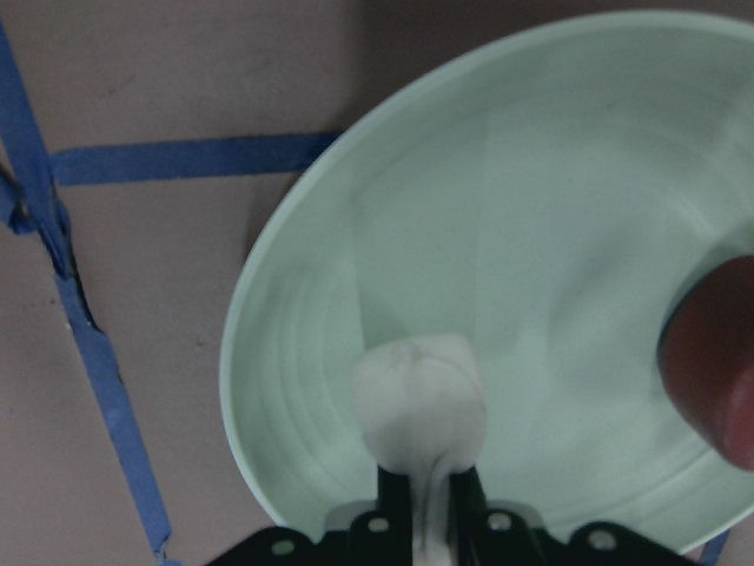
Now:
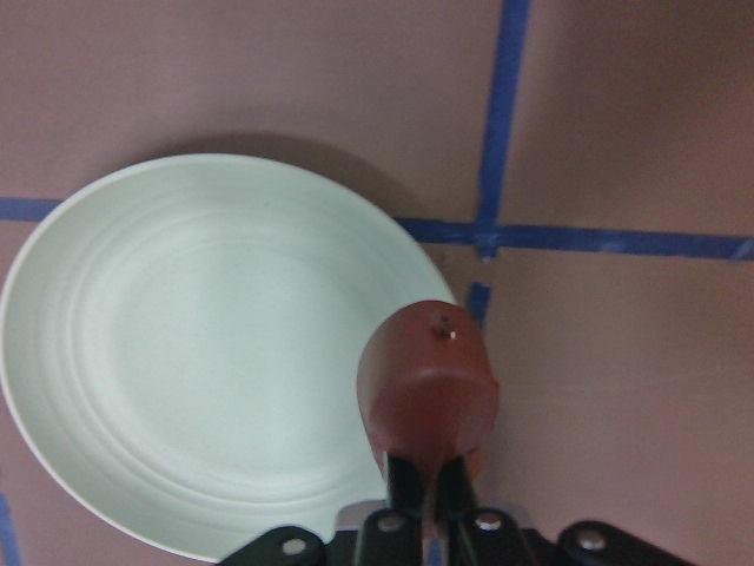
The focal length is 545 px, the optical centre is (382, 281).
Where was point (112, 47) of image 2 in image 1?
out of view
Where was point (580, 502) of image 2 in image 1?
out of view
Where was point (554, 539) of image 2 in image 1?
on the gripper
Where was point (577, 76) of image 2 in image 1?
out of view
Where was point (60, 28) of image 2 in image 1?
out of view
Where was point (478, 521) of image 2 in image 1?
on the gripper
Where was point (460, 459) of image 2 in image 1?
on the gripper
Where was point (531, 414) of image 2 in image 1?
out of view
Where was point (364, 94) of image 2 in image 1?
out of view
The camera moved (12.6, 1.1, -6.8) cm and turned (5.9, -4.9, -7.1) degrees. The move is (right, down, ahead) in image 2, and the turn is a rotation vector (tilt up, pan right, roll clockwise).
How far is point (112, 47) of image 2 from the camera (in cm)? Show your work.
Match in image 1: out of view, so can't triangulate
Estimated depth ≈ 20.9 cm
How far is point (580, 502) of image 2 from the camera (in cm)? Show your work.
Match in image 1: out of view, so can't triangulate
Estimated depth ≈ 28.8 cm
